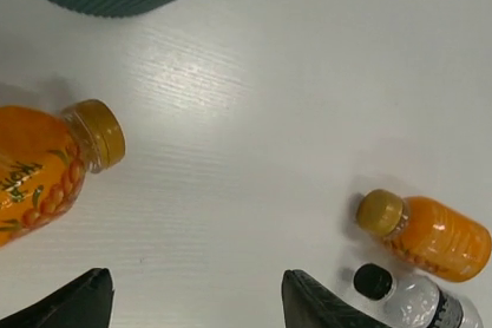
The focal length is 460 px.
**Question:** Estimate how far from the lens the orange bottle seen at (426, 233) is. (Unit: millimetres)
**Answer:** 391mm

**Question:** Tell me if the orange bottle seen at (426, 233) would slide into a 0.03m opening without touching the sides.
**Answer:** nope

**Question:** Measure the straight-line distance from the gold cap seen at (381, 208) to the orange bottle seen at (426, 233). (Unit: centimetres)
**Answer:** 4.3cm

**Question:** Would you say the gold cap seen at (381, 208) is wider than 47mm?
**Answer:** nope

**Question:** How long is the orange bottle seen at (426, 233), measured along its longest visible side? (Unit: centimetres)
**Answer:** 12.5cm

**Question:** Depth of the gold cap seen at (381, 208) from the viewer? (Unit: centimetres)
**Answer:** 39.7cm

